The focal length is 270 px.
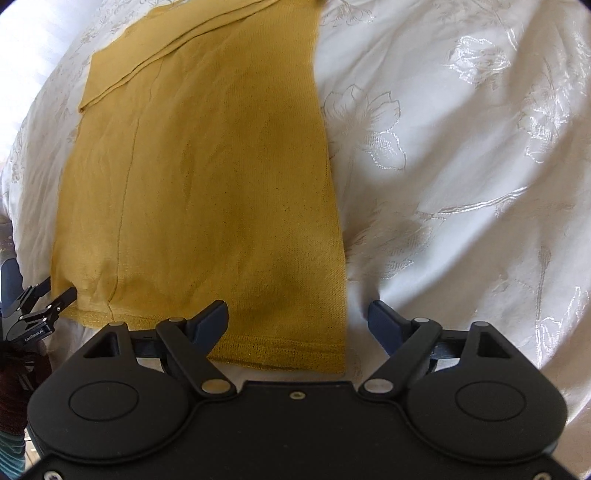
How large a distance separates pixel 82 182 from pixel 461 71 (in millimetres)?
404

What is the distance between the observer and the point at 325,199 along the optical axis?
159 mm

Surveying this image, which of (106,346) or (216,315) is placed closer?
(106,346)

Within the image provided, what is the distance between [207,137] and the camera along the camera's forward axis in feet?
0.639

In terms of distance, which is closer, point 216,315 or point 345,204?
point 216,315

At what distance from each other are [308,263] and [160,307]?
12.1 centimetres

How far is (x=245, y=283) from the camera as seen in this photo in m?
0.167

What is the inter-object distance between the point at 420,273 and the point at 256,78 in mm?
186

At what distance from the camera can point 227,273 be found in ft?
0.569

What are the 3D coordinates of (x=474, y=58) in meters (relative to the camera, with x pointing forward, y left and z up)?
(0.136, -0.127, 0.138)

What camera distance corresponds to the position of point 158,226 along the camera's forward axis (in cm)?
19.9

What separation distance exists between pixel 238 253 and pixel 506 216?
16.5 centimetres

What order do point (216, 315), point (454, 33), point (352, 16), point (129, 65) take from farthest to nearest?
point (129, 65), point (352, 16), point (454, 33), point (216, 315)

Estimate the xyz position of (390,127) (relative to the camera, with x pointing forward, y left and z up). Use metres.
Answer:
(0.154, -0.056, 0.074)

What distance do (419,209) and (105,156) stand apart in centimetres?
31.9

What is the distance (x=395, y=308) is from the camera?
0.461 ft

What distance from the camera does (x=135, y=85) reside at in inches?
10.00

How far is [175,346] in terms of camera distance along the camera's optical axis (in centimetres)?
7.4

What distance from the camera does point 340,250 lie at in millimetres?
152

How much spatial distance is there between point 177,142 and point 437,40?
8.86 inches

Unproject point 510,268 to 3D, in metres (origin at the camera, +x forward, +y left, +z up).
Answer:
(0.116, -0.111, -0.012)

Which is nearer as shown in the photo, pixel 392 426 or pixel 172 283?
pixel 392 426

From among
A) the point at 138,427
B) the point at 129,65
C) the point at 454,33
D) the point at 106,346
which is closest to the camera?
the point at 138,427
